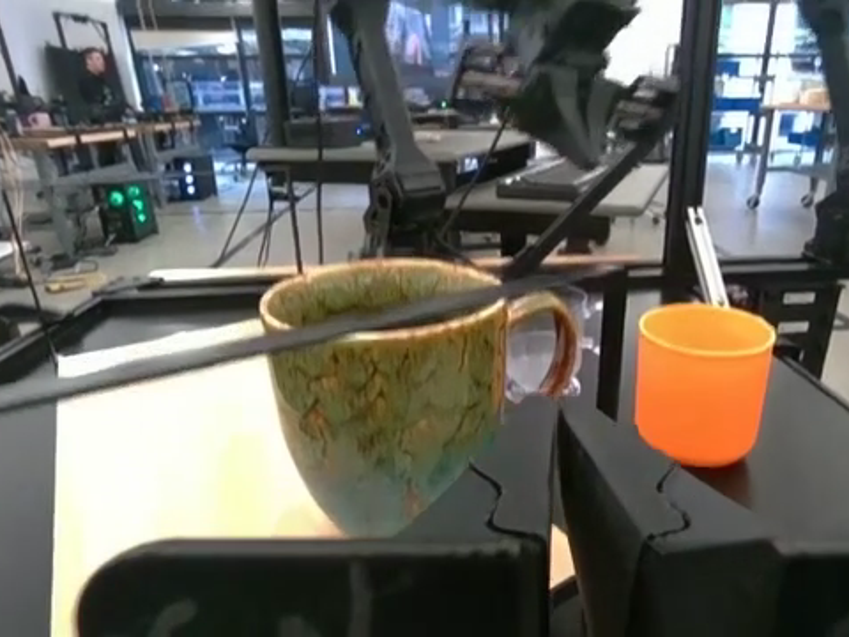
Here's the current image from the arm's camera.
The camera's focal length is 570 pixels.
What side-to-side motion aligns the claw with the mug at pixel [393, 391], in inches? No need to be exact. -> 2 to the left
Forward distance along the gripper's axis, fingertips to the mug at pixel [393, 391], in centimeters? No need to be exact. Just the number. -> 9
